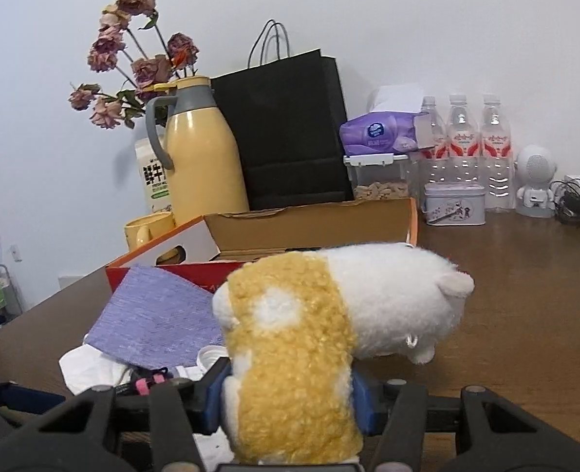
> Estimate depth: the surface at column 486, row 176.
The depth is 599 millimeters.
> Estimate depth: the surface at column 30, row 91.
The depth is 1056 millimeters.
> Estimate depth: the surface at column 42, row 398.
The depth is 199 millimeters.
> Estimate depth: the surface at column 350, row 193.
The depth is 650 millimeters.
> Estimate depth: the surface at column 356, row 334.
The depth is 127 millimeters.
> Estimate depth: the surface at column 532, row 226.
The depth is 517 millimeters.
